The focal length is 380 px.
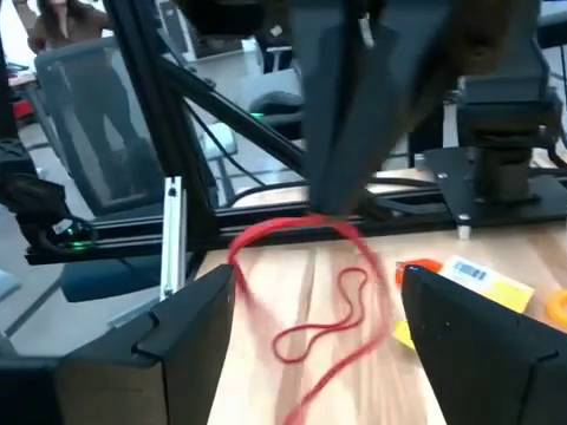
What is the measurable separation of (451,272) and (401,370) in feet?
0.350

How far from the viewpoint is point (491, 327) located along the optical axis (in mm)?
68

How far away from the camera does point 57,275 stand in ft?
7.178

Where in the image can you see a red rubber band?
[300,221]

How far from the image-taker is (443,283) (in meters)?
0.090

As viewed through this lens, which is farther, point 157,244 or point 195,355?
point 157,244

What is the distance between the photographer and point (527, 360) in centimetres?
5.9

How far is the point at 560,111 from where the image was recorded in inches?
14.15

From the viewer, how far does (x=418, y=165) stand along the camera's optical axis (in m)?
0.570

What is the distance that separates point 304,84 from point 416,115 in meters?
0.035

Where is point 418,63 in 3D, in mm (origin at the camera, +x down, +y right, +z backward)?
(-40, 36, -101)

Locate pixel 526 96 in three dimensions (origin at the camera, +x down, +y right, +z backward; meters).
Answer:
(-0.107, 0.224, -0.353)

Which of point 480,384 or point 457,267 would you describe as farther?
point 457,267

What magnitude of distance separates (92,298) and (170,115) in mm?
915

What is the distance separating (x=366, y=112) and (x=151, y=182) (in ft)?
5.020

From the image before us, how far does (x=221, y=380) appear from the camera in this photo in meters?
0.317

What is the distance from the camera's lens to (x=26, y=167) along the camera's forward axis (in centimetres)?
49.6

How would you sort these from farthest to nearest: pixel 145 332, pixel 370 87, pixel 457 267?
pixel 457 267, pixel 370 87, pixel 145 332
